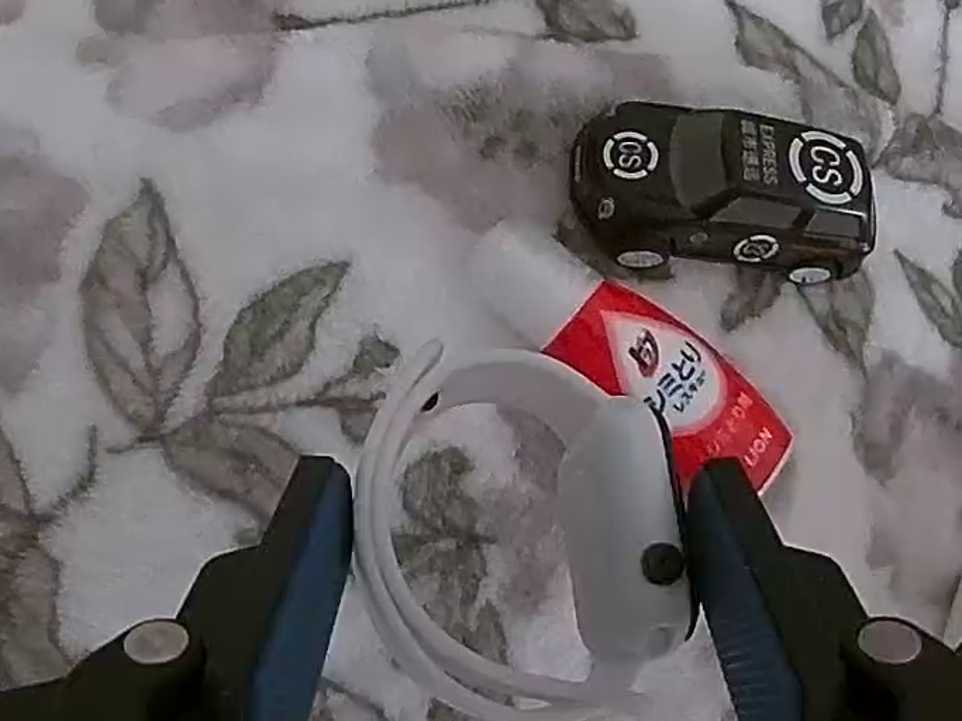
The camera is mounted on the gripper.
**Which half of the frame is the worse place to drop a tool that must not touch the black toy car, right or left? Format: JSON**
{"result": "right"}

**When grasped by the same hand, would the black toy car stick out further from the fingers than the white cap at [527, 278]? Format: JSON**
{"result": "yes"}

**If this photo were cut into a left photo and a right photo, which one, right or left, would the black toy car mostly be missing from? Format: JSON**
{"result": "left"}

**On a crowded shelf, which would be harder to squeeze into a gap, the black toy car or the white cap at [527, 278]? Format: JSON**
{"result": "the black toy car"}

